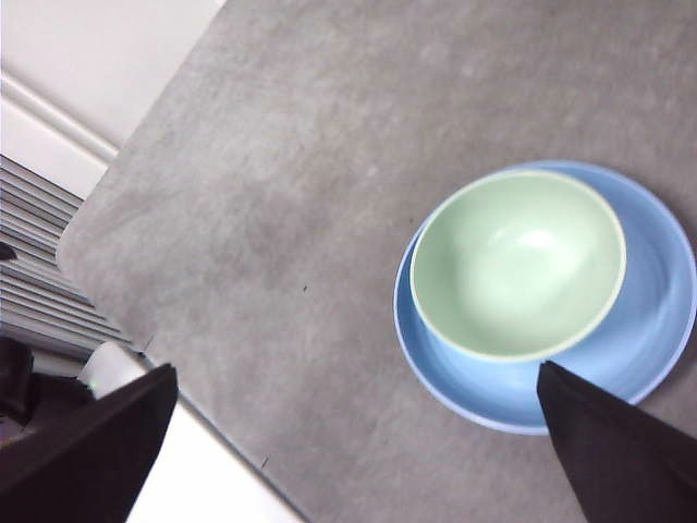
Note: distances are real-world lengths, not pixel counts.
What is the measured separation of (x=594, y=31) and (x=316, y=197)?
0.30 m

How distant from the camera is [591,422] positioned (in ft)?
0.32

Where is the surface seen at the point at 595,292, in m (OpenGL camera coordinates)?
(0.155, -0.021, -0.322)

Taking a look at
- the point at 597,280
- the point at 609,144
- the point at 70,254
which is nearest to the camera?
the point at 597,280

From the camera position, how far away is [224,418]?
45.8 cm

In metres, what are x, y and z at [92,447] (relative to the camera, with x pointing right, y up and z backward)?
(-0.048, -0.034, -0.090)

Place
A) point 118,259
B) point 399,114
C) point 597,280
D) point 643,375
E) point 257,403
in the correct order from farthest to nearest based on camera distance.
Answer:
1. point 118,259
2. point 399,114
3. point 257,403
4. point 597,280
5. point 643,375

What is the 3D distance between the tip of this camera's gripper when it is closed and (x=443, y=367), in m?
0.25

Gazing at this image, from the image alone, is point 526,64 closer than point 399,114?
Yes

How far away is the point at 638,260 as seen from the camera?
337mm

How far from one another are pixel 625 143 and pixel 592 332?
152 mm

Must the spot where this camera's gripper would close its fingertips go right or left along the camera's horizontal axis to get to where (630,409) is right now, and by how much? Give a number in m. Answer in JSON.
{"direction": "right", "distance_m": 0.052}

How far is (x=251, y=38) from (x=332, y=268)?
44.4 centimetres

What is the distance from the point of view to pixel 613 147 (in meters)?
0.38

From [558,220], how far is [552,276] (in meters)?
0.04

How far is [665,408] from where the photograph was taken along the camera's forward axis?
0.30 m

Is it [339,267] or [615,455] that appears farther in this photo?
[339,267]

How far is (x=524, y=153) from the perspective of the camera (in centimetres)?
41.7

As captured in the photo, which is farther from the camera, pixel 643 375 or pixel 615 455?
pixel 643 375

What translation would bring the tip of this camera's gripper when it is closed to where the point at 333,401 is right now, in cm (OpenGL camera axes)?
(-2.0, -8.8, -28.6)

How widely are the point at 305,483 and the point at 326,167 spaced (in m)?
0.31

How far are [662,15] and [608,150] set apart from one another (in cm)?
13.4

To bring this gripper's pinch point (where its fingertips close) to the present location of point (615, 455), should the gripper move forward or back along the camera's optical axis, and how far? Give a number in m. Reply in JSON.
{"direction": "back", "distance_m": 0.032}

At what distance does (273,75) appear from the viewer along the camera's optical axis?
2.155 feet

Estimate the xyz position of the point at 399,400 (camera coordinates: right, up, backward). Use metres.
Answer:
(0.033, -0.109, -0.382)

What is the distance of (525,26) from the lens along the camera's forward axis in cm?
47.4

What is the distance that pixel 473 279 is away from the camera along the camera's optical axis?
389mm
